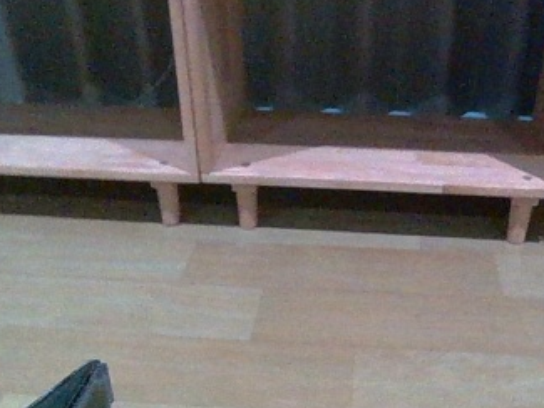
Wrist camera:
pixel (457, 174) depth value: 106.7 cm.
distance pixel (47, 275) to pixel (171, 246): 19.7 cm.
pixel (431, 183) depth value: 105.1 cm.
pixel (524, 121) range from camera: 122.4 cm.
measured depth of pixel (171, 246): 112.5 cm.
